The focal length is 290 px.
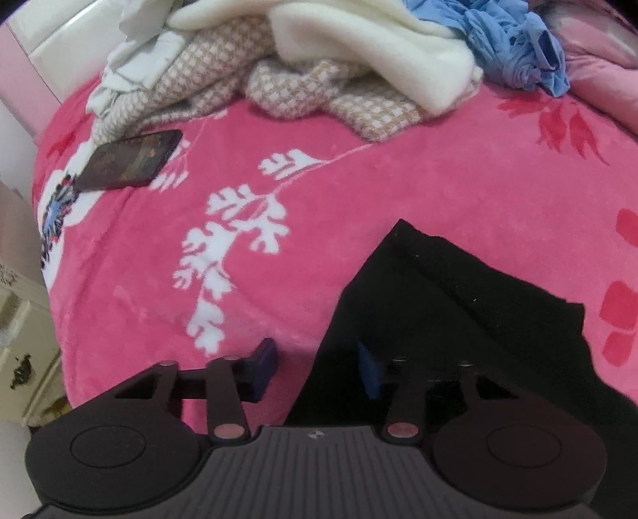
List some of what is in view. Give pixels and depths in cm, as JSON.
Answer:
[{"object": "matt black knit garment", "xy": [458, 311], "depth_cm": 13.3}]

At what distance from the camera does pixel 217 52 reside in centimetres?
21.2

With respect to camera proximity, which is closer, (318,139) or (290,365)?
(290,365)

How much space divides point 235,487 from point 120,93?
440 mm

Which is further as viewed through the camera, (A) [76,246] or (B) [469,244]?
(A) [76,246]

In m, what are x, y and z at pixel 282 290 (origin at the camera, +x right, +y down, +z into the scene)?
(-0.021, 0.010, 0.179)

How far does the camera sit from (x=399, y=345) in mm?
132

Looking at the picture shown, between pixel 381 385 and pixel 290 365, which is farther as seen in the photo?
pixel 290 365

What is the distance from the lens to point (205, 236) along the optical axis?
0.20 m

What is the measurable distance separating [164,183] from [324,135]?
0.15m

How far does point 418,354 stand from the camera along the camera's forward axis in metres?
0.13

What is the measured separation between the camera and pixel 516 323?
0.13 metres

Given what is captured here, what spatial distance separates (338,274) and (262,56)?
0.750 feet

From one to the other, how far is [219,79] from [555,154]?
34.0cm

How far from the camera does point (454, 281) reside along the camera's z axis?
137mm

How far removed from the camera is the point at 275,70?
22.7cm

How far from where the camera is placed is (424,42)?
19.7 cm

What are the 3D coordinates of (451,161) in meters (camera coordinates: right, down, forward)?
(0.105, -0.088, 0.203)
